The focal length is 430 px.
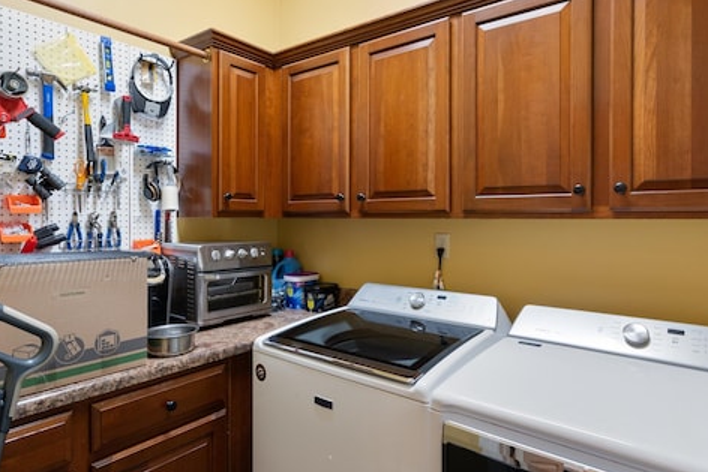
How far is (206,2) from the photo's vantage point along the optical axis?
2288 millimetres

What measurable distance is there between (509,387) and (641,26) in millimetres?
1118

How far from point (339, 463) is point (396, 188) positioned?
1026mm

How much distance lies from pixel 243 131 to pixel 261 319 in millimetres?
908

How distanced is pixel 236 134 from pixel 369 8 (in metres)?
1.02

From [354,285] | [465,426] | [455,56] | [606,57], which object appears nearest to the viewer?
[465,426]

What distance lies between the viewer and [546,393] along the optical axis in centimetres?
112

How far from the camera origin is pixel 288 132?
2.16m

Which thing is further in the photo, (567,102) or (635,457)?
(567,102)

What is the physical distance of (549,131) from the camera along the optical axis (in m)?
1.43

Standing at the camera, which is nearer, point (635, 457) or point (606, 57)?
point (635, 457)

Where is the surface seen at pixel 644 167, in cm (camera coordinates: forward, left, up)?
(127, -86, 21)

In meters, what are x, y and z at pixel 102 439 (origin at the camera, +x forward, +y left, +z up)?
(1.33, 0.76, -0.61)

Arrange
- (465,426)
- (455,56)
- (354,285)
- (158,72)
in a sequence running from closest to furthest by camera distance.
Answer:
(465,426), (455,56), (158,72), (354,285)

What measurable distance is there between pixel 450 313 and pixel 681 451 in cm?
94

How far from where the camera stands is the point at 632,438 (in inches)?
35.9

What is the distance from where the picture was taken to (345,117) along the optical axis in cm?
193

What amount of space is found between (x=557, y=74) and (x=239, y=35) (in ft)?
6.00

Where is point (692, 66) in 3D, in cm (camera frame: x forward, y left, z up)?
(119, -95, 48)

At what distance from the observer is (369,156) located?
1.87 metres

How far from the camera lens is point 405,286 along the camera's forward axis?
2082 millimetres

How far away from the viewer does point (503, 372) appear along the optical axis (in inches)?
49.5

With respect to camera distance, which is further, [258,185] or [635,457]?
[258,185]
